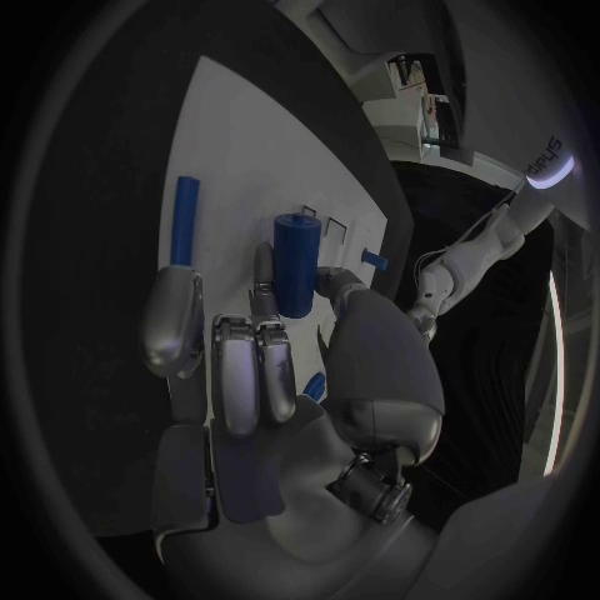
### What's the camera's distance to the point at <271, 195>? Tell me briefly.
The point at <271, 195> lies at roughly 0.136 m from the camera.

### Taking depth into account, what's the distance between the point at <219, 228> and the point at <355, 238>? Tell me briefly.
The point at <219, 228> and the point at <355, 238> are 0.202 m apart.

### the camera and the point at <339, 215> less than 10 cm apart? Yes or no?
no

